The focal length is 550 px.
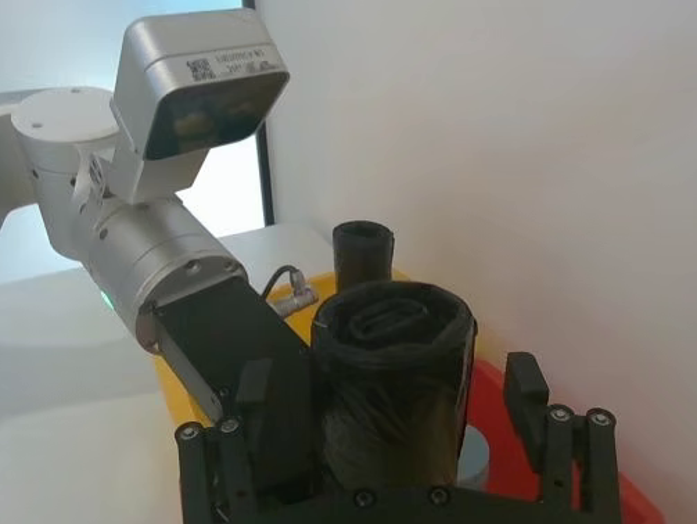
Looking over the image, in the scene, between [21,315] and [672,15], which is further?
[21,315]

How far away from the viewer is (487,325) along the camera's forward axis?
0.48m

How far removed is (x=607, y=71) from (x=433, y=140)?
0.631ft

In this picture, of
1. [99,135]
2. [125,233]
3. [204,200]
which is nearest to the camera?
[125,233]

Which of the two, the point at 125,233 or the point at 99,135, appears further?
the point at 99,135

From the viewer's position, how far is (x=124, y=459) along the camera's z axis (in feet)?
1.47

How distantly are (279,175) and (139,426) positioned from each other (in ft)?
1.82

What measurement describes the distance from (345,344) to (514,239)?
303 mm

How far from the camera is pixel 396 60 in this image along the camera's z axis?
1.695ft

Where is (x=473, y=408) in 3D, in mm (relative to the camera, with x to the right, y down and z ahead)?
(99, 116, 425)

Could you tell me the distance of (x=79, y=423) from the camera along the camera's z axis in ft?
1.60

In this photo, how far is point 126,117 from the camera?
6.51 inches

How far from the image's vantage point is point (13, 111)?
30.0 centimetres

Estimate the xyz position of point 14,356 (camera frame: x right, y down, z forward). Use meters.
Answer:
(-0.351, 0.100, 0.579)

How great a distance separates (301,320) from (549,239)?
243mm

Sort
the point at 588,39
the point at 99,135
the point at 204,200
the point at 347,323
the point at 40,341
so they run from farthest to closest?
1. the point at 204,200
2. the point at 40,341
3. the point at 588,39
4. the point at 99,135
5. the point at 347,323

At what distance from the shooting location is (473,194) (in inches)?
17.85

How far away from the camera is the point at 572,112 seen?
34.1cm

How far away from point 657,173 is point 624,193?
2.6 centimetres

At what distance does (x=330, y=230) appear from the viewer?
0.78 meters

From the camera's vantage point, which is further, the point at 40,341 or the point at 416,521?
the point at 40,341

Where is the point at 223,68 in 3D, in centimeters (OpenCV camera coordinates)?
(-3.3, -5.1, 14.5)

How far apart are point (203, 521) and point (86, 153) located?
0.20 m
